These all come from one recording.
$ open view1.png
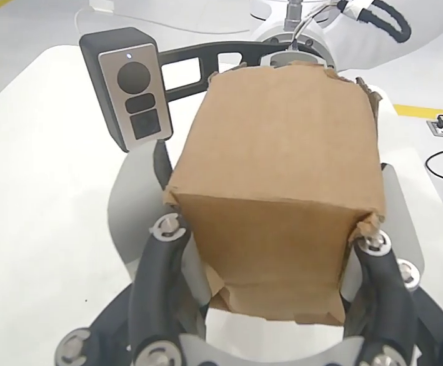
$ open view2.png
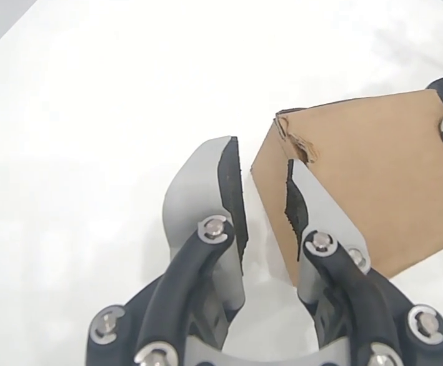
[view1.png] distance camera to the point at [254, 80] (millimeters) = 126
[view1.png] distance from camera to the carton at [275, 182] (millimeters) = 93
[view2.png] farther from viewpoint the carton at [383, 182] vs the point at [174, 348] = carton at [383, 182]
